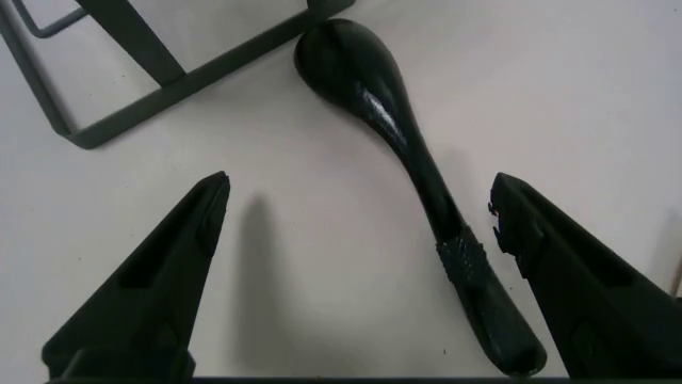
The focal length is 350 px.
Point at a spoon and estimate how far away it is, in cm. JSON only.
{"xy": [362, 79], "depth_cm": 14.0}
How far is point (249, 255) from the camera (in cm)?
14.2
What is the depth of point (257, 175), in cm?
15.3
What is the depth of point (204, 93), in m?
0.17
